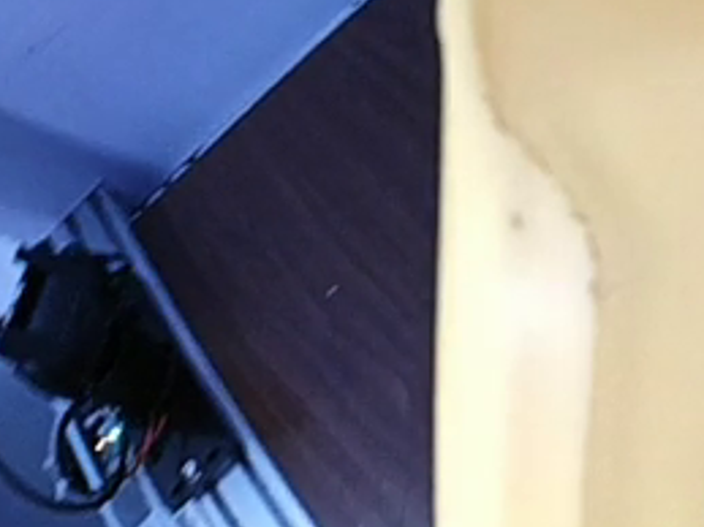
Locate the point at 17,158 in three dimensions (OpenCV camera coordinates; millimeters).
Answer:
(-282, -78, 742)

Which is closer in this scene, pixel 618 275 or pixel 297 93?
pixel 618 275

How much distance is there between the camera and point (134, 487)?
0.629 metres

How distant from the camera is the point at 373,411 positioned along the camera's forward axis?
0.565 m

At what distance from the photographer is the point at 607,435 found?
6.0 centimetres

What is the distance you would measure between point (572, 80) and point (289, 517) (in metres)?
0.531

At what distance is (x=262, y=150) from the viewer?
2.371ft

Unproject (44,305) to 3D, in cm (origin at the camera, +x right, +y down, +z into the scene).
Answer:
(-18.6, 2.9, 54.2)

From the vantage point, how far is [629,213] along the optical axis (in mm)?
58

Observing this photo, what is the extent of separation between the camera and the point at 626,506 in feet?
0.203

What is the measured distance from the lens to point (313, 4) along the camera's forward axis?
79.4cm

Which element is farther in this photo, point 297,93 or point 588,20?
point 297,93

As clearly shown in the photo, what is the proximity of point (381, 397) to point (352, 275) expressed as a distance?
94 mm

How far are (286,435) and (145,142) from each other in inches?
12.85

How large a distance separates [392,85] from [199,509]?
0.336 metres

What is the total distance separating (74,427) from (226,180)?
8.91 inches

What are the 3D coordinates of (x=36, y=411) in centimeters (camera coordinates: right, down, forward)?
(-25.4, 12.2, 71.2)

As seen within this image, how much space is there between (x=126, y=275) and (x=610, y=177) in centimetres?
69.9

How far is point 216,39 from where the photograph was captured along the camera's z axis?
2.526ft

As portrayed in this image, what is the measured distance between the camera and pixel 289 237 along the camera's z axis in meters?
0.666
